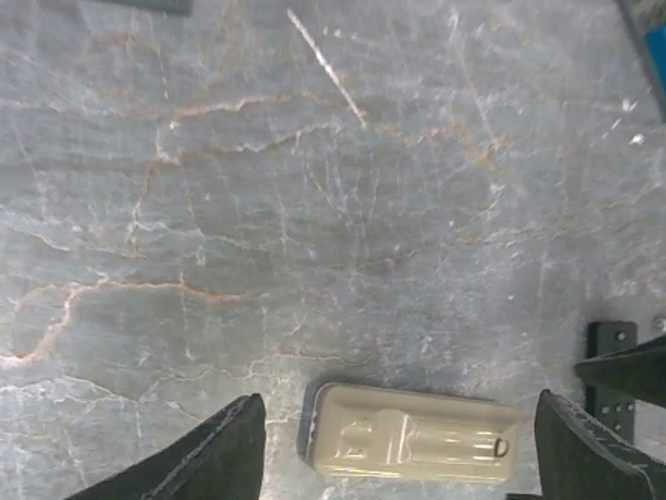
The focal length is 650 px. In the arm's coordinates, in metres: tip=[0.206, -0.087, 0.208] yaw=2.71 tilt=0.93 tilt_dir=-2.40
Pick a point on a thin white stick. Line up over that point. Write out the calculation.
Thin white stick: at (328, 69)
Where the gripper would land: (221, 354)
Error right in the image ≈ 0.057 m
Error up in the image ≈ 0.152 m
Image right, in the arm's axes = (cos(yaw), sin(yaw)) = (cos(2.71), sin(2.71)) = (-0.908, 0.418)
Image up, in the arm's axes = (-sin(yaw), cos(yaw)) = (-0.418, -0.908)
Move = error right * image right + error up * image up = 0.057 * (-0.908, 0.418) + 0.152 * (-0.418, -0.908) = (-0.115, -0.114) m
New position = tip + move = (0.206, -0.087) + (-0.115, -0.114) = (0.091, -0.201) m
Length of the move = sqrt((-0.115)^2 + (-0.114)^2) = 0.162 m
Lined up to begin with (within 0.02 m)? 0.162 >= 0.02, so no
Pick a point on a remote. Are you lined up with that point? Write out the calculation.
Remote: at (397, 419)
Where the gripper would land: (221, 354)
Error right in the image ≈ 0.089 m
Error up in the image ≈ -0.038 m
Image right, in the arm's axes = (cos(yaw), sin(yaw)) = (cos(2.71), sin(2.71)) = (-0.908, 0.418)
Image up, in the arm's axes = (-sin(yaw), cos(yaw)) = (-0.418, -0.908)
Move = error right * image right + error up * image up = 0.089 * (-0.908, 0.418) + (-0.038) * (-0.418, -0.908) = (-0.065, 0.072) m
New position = tip + move = (0.206, -0.087) + (-0.065, 0.072) = (0.141, -0.015) m
Length of the move = sqrt((-0.065)^2 + 0.072^2) = 0.097 m
Lined up (within 0.02 m)? 0.097 >= 0.02, so no
